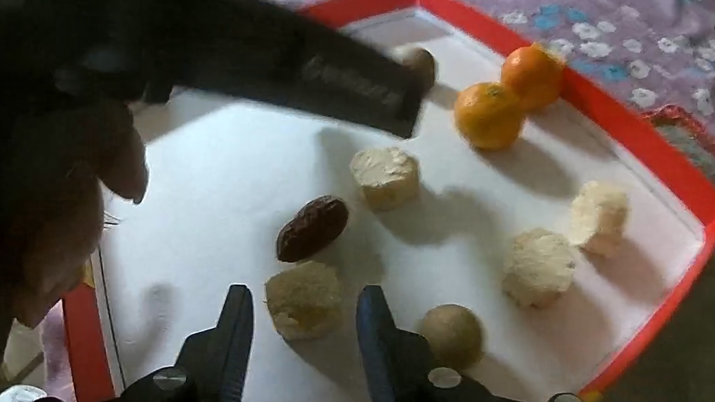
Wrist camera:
Bucketing x into two bins where bin 0 is the right half, which does the white chunk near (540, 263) fall in, column 0 or column 1?
column 0
Someone facing the camera is told to glance toward the white chunk. With 12 o'clock straight ahead, should they glance nearer 9 o'clock or 3 o'clock?
9 o'clock
